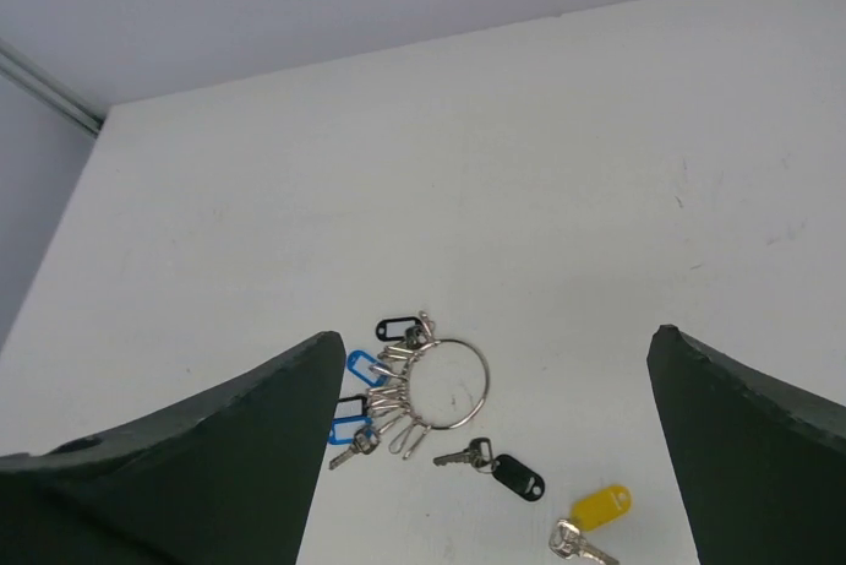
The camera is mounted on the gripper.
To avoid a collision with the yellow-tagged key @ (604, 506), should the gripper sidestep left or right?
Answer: Left.
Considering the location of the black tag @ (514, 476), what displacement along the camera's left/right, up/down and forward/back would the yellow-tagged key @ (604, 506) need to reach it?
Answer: Left: 2.6 inches, up: 0.5 inches, forward: 1.0 inches.
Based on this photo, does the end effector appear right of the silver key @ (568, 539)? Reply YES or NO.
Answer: NO.
